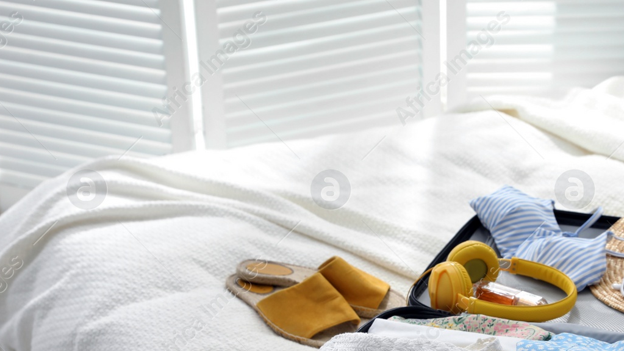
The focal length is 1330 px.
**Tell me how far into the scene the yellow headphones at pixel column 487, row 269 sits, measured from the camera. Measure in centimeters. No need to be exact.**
191 centimeters.

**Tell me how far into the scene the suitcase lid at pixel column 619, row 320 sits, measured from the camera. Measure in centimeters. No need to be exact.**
185 centimeters.

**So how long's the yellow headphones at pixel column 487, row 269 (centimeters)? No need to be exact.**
20 centimeters.

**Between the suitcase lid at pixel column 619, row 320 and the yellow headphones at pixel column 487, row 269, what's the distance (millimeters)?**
204 millimeters.

